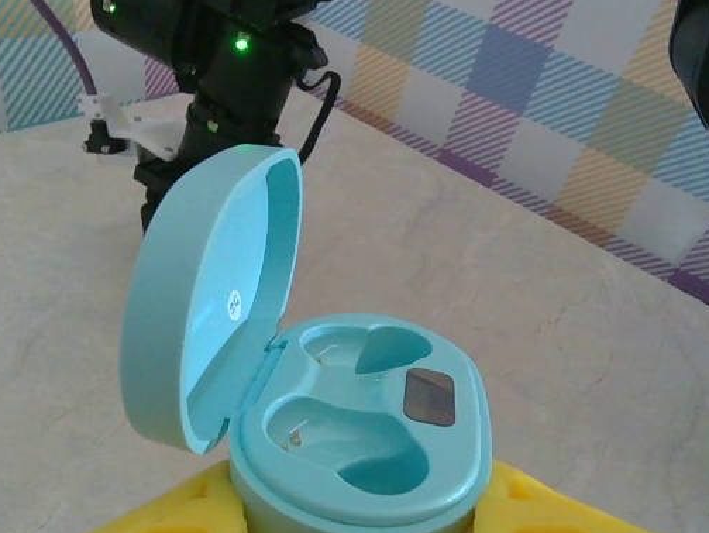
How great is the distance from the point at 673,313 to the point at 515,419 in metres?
0.284

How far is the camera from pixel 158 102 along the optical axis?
0.684 m

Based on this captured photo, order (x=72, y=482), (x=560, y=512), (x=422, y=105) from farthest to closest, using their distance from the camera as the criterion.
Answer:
(x=422, y=105) > (x=72, y=482) > (x=560, y=512)

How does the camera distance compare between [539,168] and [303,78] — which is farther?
[539,168]

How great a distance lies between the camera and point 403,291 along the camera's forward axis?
1.652ft

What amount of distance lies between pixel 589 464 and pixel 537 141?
18.27 inches

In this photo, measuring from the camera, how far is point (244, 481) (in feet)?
0.233

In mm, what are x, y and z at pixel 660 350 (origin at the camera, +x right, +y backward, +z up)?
(296, -526, -81)

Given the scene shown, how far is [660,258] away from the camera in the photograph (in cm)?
70.4

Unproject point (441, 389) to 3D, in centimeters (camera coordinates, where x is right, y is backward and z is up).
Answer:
(1.5, -9.3, -2.1)

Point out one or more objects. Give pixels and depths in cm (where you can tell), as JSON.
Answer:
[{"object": "lid", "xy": [203, 312]}, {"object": "light-blue charging case", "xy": [365, 453], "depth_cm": 8.1}]

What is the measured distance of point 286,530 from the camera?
0.067m

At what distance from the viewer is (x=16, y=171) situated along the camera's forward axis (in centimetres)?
50.7

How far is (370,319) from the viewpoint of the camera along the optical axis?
0.369 ft

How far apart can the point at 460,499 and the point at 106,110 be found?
0.392 metres

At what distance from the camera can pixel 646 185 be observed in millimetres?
682

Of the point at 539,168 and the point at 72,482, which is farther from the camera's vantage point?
the point at 539,168

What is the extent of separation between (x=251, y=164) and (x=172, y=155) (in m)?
0.327
